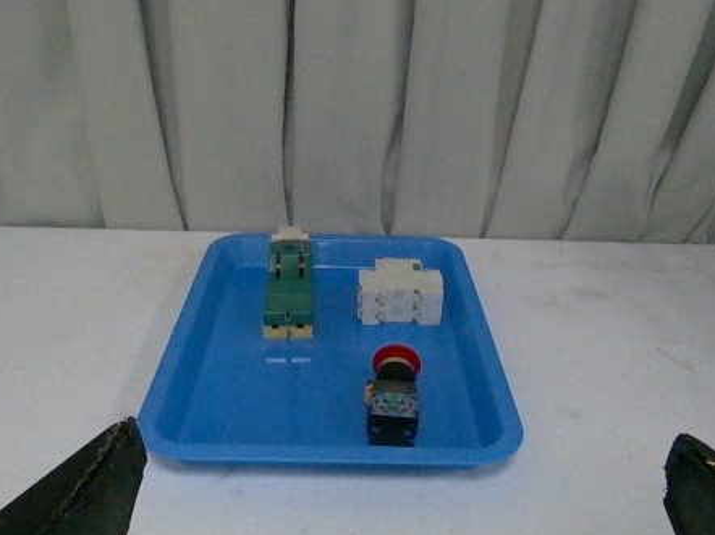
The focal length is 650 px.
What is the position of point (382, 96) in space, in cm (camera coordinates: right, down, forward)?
(2.5, -17.2, 65.7)

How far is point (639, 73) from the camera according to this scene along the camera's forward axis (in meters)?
0.647

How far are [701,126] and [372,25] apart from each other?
359 millimetres

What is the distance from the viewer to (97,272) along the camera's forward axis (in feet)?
2.181

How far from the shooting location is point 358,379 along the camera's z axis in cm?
52.6

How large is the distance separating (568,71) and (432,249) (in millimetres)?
221

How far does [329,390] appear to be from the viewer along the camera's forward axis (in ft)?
1.682

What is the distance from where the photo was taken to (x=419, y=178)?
71.3 centimetres

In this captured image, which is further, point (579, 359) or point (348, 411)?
point (579, 359)

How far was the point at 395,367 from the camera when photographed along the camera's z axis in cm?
48.6

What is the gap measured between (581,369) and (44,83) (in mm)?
587

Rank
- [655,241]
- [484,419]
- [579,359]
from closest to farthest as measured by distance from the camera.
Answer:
1. [484,419]
2. [579,359]
3. [655,241]

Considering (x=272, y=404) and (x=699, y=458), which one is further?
(x=272, y=404)

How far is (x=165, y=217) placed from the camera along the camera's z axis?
0.732 metres

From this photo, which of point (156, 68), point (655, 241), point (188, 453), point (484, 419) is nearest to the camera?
point (188, 453)

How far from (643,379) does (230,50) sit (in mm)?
481

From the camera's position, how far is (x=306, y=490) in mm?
422

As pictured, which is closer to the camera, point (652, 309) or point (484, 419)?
point (484, 419)

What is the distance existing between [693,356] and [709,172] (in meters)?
0.241

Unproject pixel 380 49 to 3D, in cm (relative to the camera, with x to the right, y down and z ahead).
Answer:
(2.2, -21.0, 63.1)

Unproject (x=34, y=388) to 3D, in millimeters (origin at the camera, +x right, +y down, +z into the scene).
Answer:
(-258, 97, 503)

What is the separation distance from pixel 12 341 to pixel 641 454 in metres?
0.524

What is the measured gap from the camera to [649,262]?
739 mm
